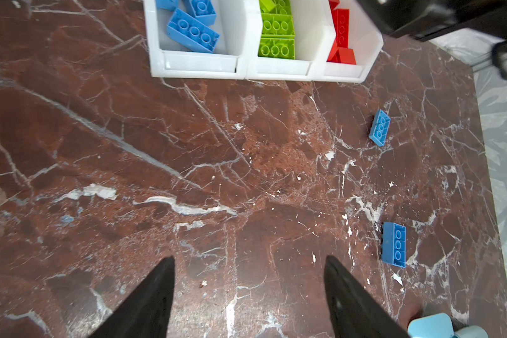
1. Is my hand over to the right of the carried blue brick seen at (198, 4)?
yes
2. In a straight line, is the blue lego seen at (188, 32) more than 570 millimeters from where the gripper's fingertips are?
no
